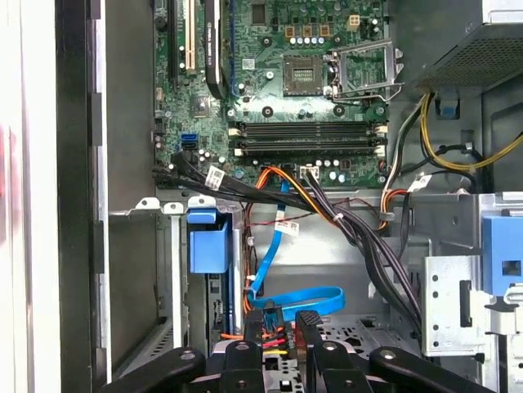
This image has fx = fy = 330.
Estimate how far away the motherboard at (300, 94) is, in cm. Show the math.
Physical span ≈ 24.1 cm
Endpoints: (155, 94), (384, 94)
Apparent span = 384 − 155 = 229 px
Distance from the camera = focal length × physical span / apparent span = 330 × 24.1 / 229 = 34.7 cm
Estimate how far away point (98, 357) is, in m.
0.19
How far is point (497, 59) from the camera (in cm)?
25.3
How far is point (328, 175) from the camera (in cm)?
34.1
